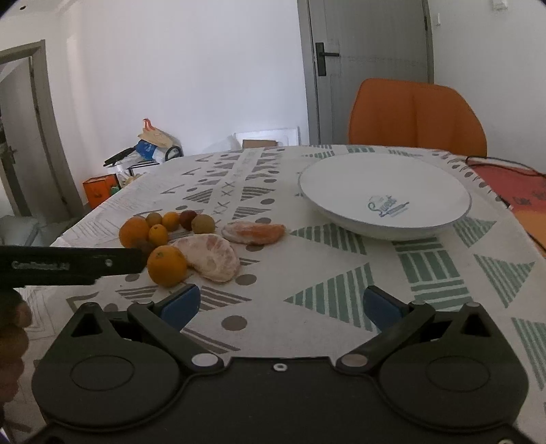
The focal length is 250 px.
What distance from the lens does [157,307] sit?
0.091m

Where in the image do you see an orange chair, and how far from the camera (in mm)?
[416,115], 685 mm

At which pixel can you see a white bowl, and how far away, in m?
(385, 194), 0.314 m

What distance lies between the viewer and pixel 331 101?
152.1 centimetres

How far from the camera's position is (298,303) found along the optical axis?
0.625 ft

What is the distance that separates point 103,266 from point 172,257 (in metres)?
0.078

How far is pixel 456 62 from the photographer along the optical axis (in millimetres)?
941

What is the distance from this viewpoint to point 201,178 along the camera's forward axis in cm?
43.7

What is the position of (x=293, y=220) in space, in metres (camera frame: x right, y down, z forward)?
(0.014, -0.006, 0.289)

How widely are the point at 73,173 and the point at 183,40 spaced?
5.815ft

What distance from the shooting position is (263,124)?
1684mm

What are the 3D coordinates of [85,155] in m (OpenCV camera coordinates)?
(-2.034, -0.732, 2.008)

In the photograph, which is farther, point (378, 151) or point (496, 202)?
point (378, 151)

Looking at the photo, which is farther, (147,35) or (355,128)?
(147,35)

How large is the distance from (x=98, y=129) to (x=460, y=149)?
267.6cm

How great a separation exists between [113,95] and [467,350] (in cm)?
248.5

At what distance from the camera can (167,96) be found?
1637 millimetres

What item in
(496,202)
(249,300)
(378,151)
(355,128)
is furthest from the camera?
(355,128)

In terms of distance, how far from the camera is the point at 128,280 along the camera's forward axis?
22.8cm
